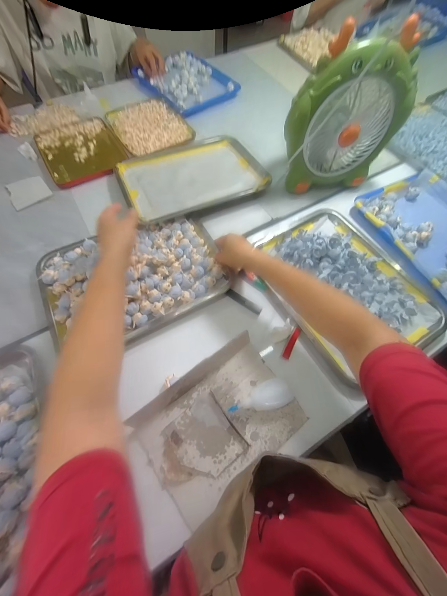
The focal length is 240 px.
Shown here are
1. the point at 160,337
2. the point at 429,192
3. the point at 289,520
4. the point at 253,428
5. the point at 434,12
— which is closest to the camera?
the point at 289,520

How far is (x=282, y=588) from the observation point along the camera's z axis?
0.182 meters

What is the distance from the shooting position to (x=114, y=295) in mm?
315

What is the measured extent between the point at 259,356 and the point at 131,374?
24.3 cm

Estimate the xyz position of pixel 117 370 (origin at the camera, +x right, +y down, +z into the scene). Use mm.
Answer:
(-135, 92, 300)

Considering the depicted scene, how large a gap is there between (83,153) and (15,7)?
1.580ft

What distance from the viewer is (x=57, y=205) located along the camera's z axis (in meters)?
0.585

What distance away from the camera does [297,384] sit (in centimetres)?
41.4

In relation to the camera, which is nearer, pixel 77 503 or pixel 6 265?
pixel 77 503

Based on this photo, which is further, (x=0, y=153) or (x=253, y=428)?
(x=0, y=153)

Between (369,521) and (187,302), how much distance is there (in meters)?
0.370

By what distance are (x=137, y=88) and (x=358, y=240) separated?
0.943 m

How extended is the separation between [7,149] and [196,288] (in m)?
0.720

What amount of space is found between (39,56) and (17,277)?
820 millimetres

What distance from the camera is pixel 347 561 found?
185 mm

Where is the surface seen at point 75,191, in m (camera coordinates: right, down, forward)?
(-0.380, -0.274, 0.607)

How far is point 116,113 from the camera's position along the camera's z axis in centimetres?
74.2

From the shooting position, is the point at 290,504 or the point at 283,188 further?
the point at 283,188

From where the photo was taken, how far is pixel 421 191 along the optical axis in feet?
2.085

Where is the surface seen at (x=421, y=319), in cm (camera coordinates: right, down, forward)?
(38.8, 4.2, 46.2)

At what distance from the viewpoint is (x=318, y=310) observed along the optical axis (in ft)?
1.076

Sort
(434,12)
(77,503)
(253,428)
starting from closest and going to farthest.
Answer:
(77,503) → (253,428) → (434,12)

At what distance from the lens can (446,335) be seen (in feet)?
1.476
